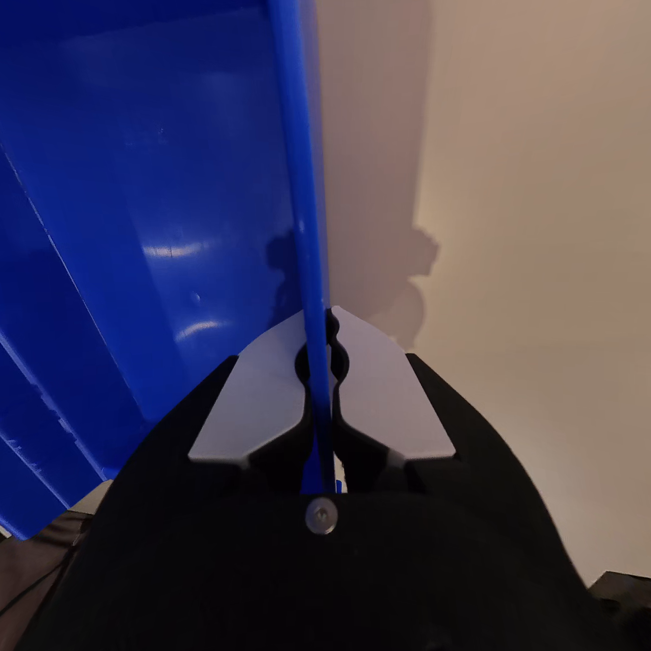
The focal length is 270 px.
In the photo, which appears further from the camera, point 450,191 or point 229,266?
point 229,266

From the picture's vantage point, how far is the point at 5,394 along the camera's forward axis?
0.541 ft

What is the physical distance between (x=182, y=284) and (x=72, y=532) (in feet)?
1.68

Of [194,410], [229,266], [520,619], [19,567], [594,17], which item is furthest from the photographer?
[19,567]

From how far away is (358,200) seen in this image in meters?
0.14

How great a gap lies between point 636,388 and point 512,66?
197mm

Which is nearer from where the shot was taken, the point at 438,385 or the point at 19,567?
the point at 438,385

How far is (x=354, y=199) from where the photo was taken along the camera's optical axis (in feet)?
0.47

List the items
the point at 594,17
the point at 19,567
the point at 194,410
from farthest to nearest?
the point at 19,567 → the point at 594,17 → the point at 194,410

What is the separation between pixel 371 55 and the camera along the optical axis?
0.382 ft

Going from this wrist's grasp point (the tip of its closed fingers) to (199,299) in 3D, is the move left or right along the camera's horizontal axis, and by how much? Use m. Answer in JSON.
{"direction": "left", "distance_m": 0.085}

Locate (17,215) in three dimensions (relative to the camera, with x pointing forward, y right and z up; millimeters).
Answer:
(164, -185, 66)

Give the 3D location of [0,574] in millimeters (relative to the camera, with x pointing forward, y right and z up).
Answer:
(386, -460, -352)

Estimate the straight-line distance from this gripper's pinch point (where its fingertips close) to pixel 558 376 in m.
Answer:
0.16

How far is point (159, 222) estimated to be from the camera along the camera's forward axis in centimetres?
16.5

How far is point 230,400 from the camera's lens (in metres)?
0.08

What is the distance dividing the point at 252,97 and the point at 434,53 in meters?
0.08

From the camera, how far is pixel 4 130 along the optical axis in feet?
0.50

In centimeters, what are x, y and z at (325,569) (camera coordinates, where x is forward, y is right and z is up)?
(4.4, 0.0, -3.9)

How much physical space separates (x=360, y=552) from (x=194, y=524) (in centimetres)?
3.0

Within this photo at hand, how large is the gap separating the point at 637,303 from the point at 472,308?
8.2 cm

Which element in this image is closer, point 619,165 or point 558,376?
point 619,165

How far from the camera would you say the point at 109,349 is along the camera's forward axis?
21.9cm

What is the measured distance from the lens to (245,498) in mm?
53

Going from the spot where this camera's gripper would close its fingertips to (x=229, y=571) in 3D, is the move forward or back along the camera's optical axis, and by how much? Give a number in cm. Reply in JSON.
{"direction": "back", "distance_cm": 10.2}

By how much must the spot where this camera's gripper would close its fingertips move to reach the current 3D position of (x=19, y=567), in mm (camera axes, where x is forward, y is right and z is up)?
(252, -443, -357)

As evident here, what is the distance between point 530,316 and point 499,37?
5.16 inches
